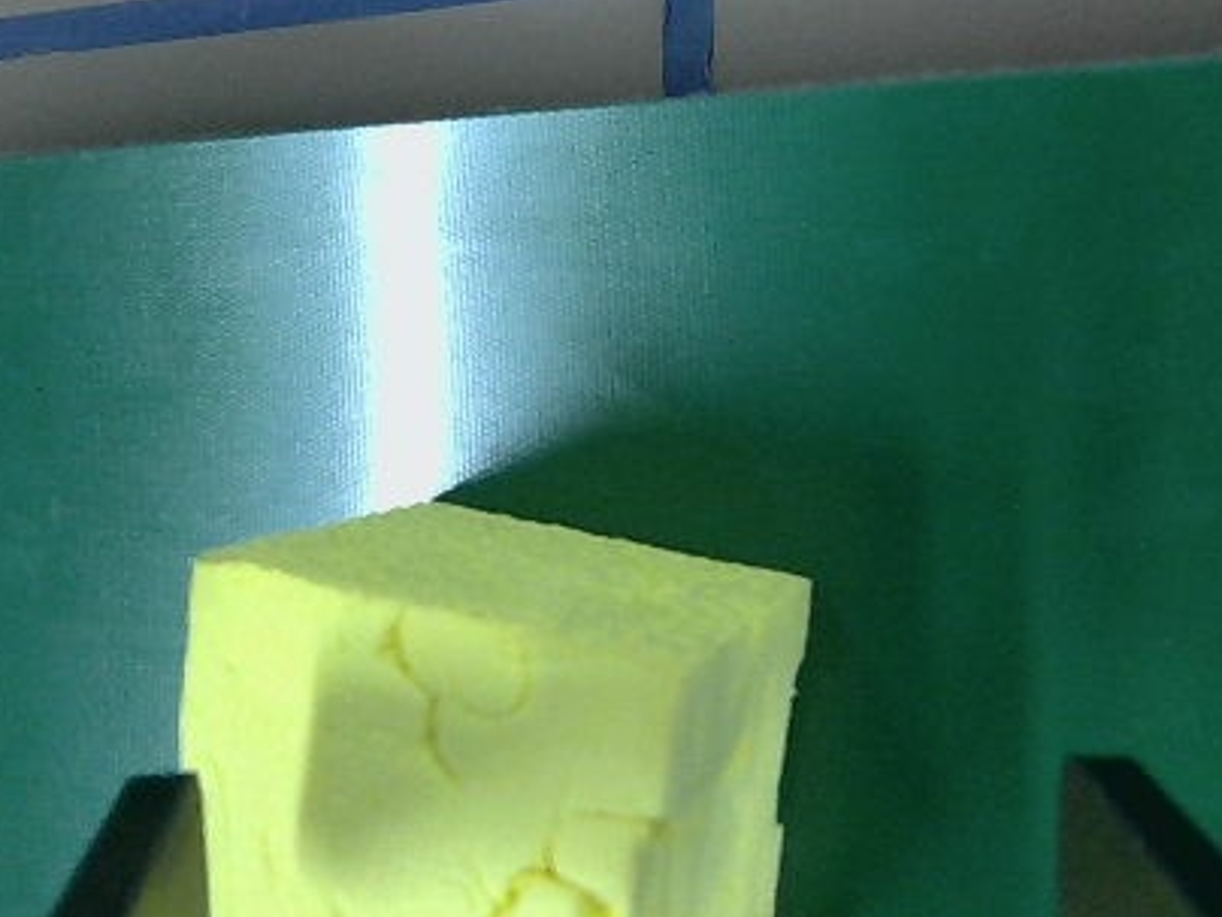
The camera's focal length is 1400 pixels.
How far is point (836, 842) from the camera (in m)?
0.187
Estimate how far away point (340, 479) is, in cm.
21.6
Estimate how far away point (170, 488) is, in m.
0.228
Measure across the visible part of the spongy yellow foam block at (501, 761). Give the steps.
Real size ~ 7.4 cm
Endpoints: (186, 761), (778, 761)
Size in pixels = 778 - 186 = 592 px
